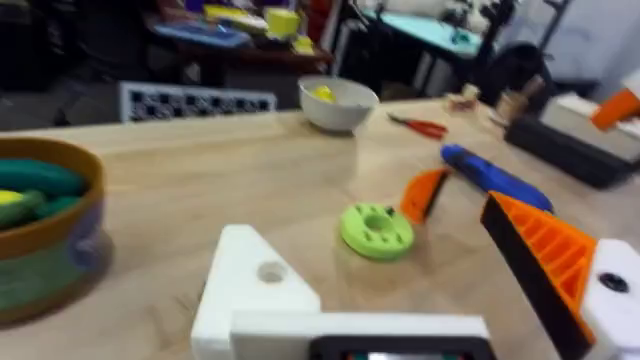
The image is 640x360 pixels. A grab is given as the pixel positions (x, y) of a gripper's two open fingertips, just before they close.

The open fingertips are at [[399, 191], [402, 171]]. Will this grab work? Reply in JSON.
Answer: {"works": false, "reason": "misses"}

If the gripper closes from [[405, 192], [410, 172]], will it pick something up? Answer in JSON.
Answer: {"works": false, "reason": "slips"}

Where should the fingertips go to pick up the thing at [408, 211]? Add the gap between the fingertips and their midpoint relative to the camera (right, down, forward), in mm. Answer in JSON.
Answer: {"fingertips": [[409, 175], [440, 197]], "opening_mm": 52, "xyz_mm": [140, 3, 475]}

